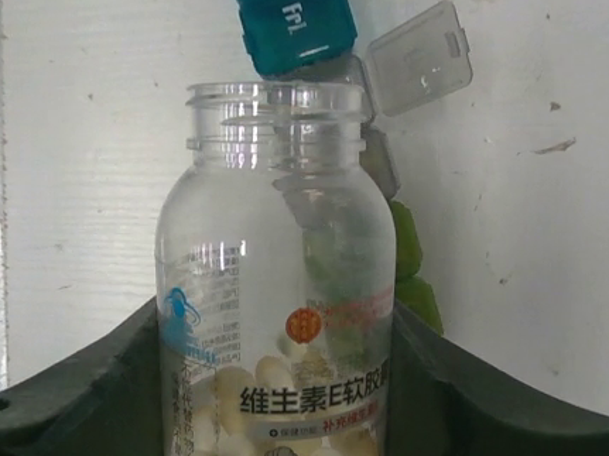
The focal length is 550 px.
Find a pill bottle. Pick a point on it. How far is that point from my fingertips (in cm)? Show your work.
Where the fingertips would meet: at (276, 305), depth ~ 14.9 cm
Pill bottle: at (274, 249), depth ~ 10.1 cm
Ahead = object depth - fingertip depth = 10.1 - 14.9 = -4.8 cm
Right of the fingertips ~ 0.0 cm
Down from the fingertips ~ -1.6 cm
Distance = sqrt(ahead**2 + right**2 + down**2) = sqrt((-4.8)**2 + 0.0**2 + (-1.6)**2) = 5.1 cm
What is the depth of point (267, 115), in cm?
10.3
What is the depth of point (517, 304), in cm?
22.0
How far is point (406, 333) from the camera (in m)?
0.111
